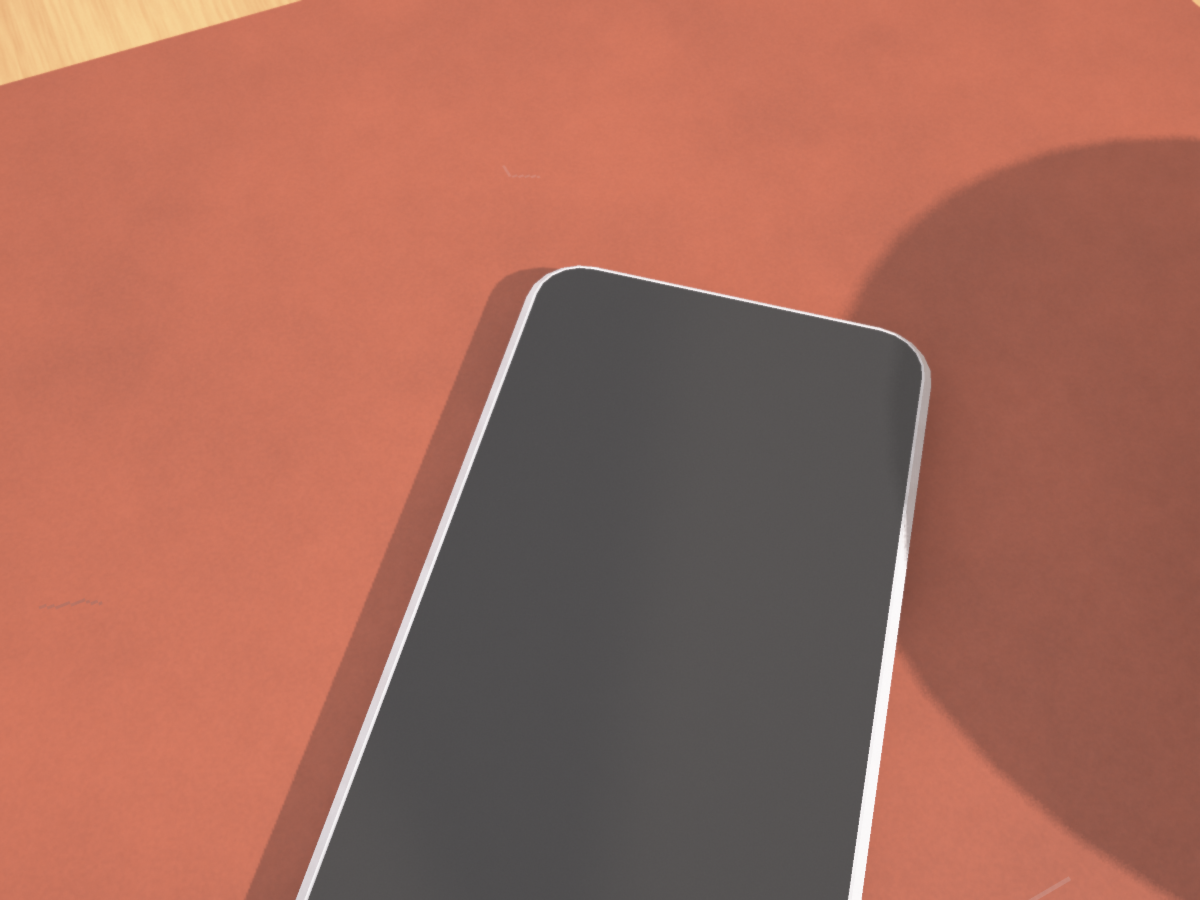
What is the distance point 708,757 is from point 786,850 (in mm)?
16

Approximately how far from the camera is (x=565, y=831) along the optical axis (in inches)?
6.37

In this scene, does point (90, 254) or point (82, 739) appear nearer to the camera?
point (82, 739)

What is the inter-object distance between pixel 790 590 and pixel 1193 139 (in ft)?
0.48

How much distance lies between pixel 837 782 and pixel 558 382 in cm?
7.9

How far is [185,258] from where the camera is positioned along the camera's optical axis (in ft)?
0.74

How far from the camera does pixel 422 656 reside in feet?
0.57

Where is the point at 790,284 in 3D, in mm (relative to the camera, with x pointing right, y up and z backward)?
(36, 32, -226)

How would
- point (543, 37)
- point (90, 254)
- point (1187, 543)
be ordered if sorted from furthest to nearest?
1. point (543, 37)
2. point (90, 254)
3. point (1187, 543)

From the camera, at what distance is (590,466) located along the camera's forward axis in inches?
7.61

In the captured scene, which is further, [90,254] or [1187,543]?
[90,254]

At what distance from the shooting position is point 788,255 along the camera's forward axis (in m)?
0.23

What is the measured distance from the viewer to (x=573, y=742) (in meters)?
0.17

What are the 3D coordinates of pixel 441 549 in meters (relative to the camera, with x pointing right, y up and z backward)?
(-0.025, -0.015, -0.185)

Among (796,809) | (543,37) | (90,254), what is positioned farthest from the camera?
(543,37)

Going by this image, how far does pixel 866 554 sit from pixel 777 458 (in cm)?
2.2

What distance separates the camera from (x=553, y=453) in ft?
0.64

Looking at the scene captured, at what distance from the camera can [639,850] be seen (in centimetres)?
16.1

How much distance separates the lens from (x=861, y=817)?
0.16 m

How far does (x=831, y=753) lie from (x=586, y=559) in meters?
0.05

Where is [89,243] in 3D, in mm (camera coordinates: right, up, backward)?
(-98, 40, -228)

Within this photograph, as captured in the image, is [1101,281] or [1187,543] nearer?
[1187,543]
